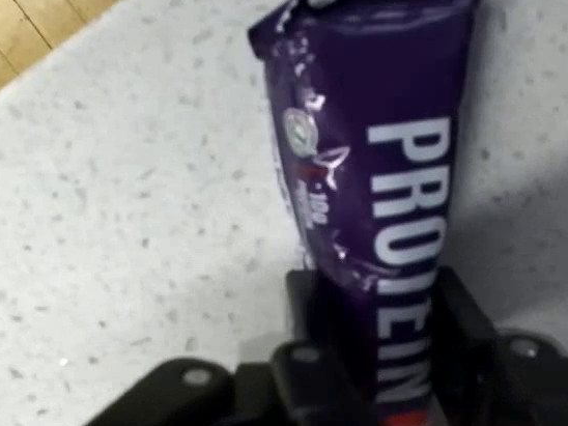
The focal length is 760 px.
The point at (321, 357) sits 4.8 inches from the camera.
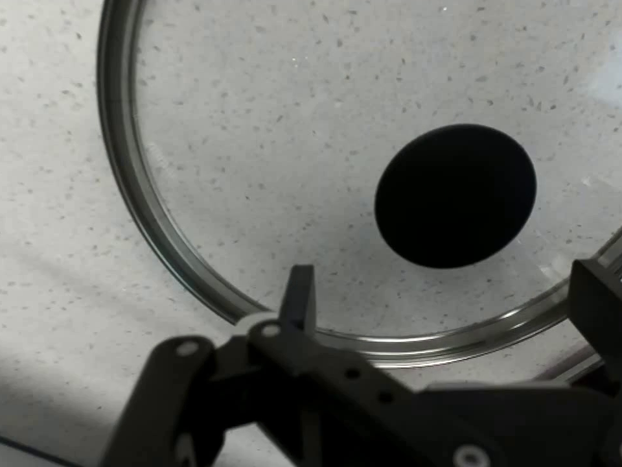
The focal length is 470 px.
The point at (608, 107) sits 8.3 inches from the camera.
